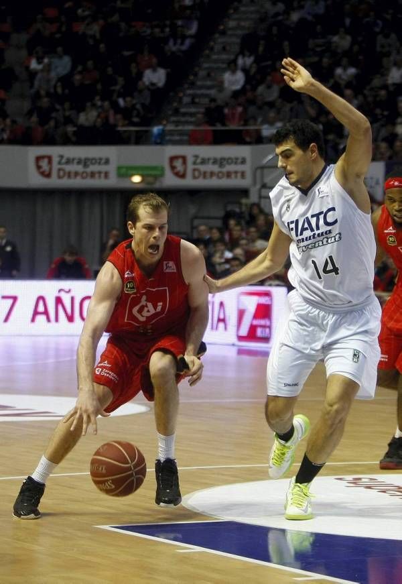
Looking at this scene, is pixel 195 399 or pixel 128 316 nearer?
pixel 128 316

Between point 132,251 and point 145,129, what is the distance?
2659 cm

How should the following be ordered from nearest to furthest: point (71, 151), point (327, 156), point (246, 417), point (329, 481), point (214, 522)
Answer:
point (214, 522) → point (329, 481) → point (246, 417) → point (327, 156) → point (71, 151)

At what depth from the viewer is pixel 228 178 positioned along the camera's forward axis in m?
35.2

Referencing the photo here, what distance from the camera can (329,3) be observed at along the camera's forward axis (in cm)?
3748

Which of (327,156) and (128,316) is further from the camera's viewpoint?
(327,156)

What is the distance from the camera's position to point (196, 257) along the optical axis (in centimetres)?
982

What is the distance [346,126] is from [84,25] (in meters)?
32.7

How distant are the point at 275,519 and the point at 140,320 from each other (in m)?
1.45

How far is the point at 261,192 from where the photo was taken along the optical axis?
3347cm

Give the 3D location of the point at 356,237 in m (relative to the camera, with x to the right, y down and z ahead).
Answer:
(0.83, -0.29, 9.19)

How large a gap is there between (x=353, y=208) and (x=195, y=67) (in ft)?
103

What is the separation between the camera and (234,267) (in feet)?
91.9

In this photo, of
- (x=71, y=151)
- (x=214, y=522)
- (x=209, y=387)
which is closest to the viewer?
(x=214, y=522)

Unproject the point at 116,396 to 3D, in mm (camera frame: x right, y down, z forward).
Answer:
(-472, 582, 9591)

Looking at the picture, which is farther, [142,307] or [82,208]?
[82,208]

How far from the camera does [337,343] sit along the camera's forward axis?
9.37 m

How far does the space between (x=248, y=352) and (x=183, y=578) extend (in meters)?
19.5

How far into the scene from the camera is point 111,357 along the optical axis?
31.9 ft

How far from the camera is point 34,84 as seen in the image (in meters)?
39.8

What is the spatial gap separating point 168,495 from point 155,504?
0.22 meters

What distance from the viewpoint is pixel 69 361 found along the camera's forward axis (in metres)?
24.1

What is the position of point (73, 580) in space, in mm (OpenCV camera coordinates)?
(-522, 1178, 7040)
